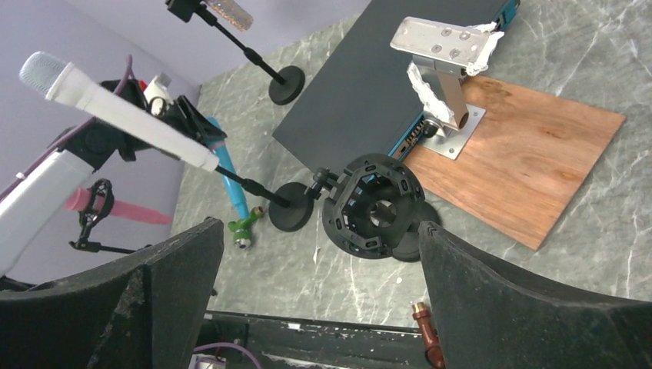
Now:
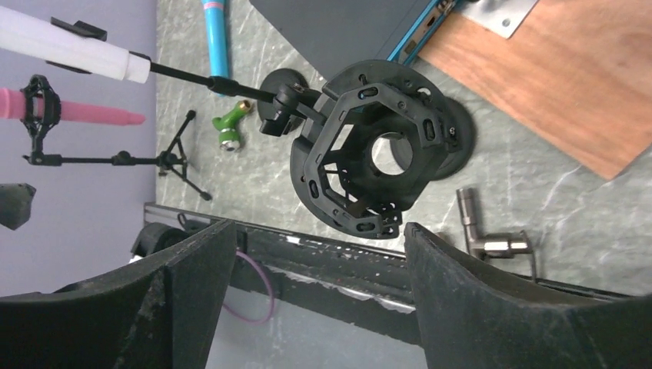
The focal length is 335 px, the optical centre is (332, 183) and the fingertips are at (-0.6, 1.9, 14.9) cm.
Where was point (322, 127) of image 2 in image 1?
[342, 191]
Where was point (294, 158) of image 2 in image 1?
[325, 210]
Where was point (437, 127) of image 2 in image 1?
[409, 184]
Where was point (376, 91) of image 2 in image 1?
[375, 167]
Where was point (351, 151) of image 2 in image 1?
[358, 212]
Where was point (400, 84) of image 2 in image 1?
[388, 165]
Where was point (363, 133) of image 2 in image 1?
[365, 200]
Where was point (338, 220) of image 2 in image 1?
[354, 241]
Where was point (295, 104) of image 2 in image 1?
[326, 178]
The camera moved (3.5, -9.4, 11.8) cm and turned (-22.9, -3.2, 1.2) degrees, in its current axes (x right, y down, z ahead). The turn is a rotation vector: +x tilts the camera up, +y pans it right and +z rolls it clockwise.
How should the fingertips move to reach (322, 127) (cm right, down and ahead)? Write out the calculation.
Match in image 1: (342, 191)
Lens distortion: small
With the camera's turn undone = (342, 191) rotated by (22.9, 3.2, -1.2) degrees = (361, 50)
Shift in y = 50 − 127 = -77 px
Pixels from centre = 50 − 183 = -133 px
Depth = (focal length × move down − pixels from centre × move ahead) ÷ shift = (335 × (-9.4) − (-133) × 11.8) ÷ (-77) = (-3149 − (-1569.4)) ÷ (-77) = -1579.6 ÷ (-77) = 20.5 cm
Right of the camera = (x − centre x) × depth ÷ focal length = (322 − 332) × 20.5 ÷ 335 = -0.6 cm
Down from the camera = (y − centre y) × depth ÷ focal length = (127 − 183) × 20.5 ÷ 335 = -3.4 cm
From the fingertips = (right, down, depth) − fingertips = (-0.6, -3.4, 20.5) − (-0.6, 1.9, 14.9) = (0.0, -5.3, 5.6) cm
Between the fingers? no
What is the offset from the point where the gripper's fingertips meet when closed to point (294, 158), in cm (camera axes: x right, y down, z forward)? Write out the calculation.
Match in image 1: (325, 210)
Lens distortion: small
With the camera's turn undone = (325, 210) rotated by (22.9, 3.2, -1.2) degrees = (343, 72)
Shift in y = 72 − 158 = -86 px
Pixels from centre = 72 − 183 = -111 px
Depth = (focal length × move down − pixels from centre × move ahead) ÷ shift = (335 × (-9.4) − (-111) × 11.8) ÷ (-86) = (-3149 − (-1309.8)) ÷ (-86) = -1839.2 ÷ (-86) = 21.4 cm
Right of the camera = (x − centre x) × depth ÷ focal length = (294 − 332) × 21.4 ÷ 335 = -2.4 cm
Down from the camera = (y − centre y) × depth ÷ focal length = (158 − 183) × 21.4 ÷ 335 = -1.6 cm
From the fingertips = (right, down, depth) − fingertips = (-2.4, -1.6, 21.4) − (-0.6, 1.9, 14.9) = (-1.8, -3.5, 6.5) cm
Between the fingers? no
